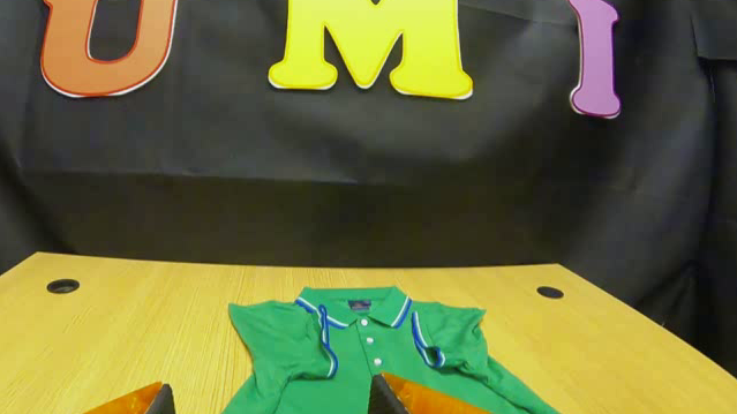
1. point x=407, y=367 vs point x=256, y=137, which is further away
point x=256, y=137
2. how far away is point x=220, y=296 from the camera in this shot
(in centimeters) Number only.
48.8
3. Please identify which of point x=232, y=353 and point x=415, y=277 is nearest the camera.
point x=232, y=353
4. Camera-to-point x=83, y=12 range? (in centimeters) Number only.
41.4
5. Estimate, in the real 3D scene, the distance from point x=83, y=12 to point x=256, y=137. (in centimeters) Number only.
42.4
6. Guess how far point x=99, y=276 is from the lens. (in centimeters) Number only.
46.4
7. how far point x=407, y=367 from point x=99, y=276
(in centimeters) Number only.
48.7
